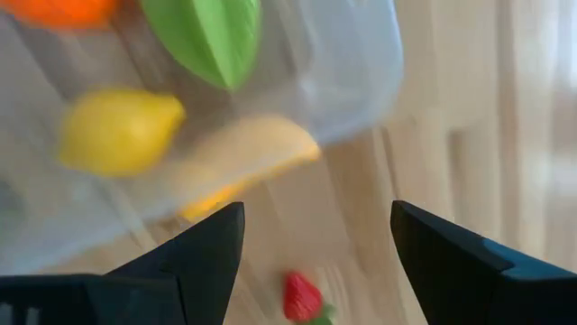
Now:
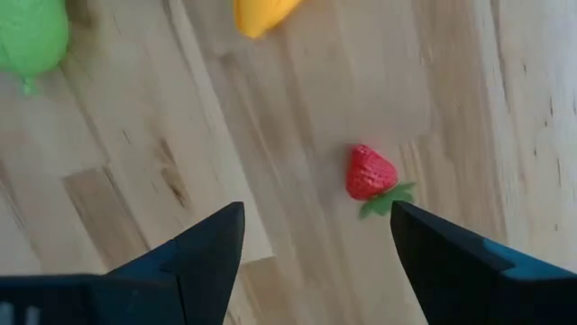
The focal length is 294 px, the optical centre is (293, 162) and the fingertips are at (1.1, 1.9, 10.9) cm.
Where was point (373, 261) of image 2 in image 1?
out of view
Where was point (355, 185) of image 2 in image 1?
[291, 311]
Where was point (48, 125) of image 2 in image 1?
out of view
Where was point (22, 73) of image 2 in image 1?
out of view
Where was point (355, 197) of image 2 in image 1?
[291, 320]
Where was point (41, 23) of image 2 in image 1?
out of view
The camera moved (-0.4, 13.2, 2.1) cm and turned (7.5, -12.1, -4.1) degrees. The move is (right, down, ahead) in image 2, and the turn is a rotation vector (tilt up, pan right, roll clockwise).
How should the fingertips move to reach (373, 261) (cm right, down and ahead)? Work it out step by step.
In image 1: out of view, so can't triangulate
Depth by eye ≈ 21.4 cm
Right of the camera = (x − centre x) × depth ÷ focal length = (373 − 293) × 21.4 ÷ 294 = 5.8 cm
Down from the camera = (y − centre y) × depth ÷ focal length = (261 − 162) × 21.4 ÷ 294 = 7.2 cm
Offset = (right, down, depth) − fingertips = (5.8, 7.2, 21.4) − (1.1, 1.9, 10.9) = (4.7, 5.3, 10.5) cm
Between the fingers? no
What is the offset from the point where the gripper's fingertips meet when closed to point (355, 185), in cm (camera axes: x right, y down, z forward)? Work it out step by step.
In image 1: (291, 311)
Lens distortion: small
Without the rotation = (291, 311) rotated by (-7.5, 12.1, 4.1) degrees = (343, 368)
Disparity in y = 368 − 185 = 183 px
Pixels from centre = 368 − 162 = 206 px
Depth = (focal length × move down − pixels from centre × move ahead) ÷ disparity = (294 × 13.2 − 206 × 2.1) ÷ 183 = (3880.8 − 432.6) ÷ 183 = 3448.2 ÷ 183 = 18.8 cm
Right of the camera = (x − centre x) × depth ÷ focal length = (355 − 293) × 18.8 ÷ 294 = 4.0 cm
Down from the camera = (y − centre y) × depth ÷ focal length = (185 − 162) × 18.8 ÷ 294 = 1.5 cm
Offset = (right, down, depth) − fingertips = (4.0, 1.5, 18.8) − (1.1, 1.9, 10.9) = (2.9, -0.4, 7.9) cm
Between the fingers? no
